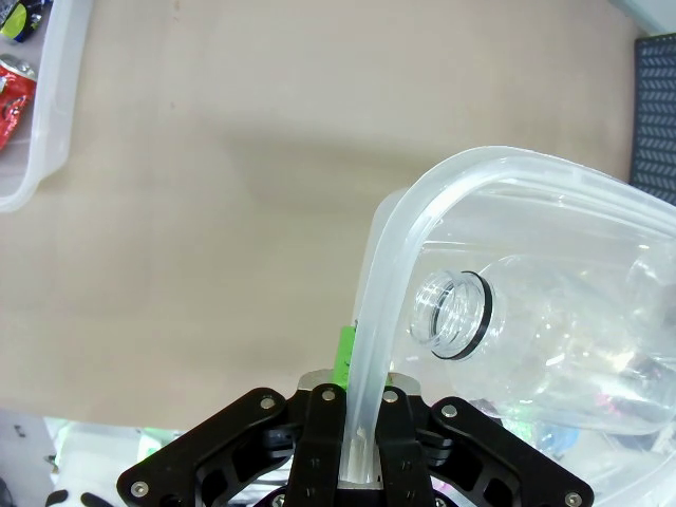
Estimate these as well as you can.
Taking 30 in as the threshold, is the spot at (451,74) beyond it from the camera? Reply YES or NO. NO
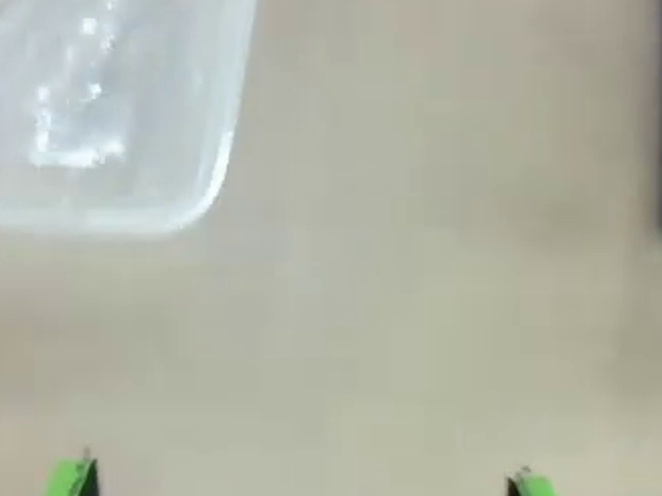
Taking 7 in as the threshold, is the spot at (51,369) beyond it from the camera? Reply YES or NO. YES
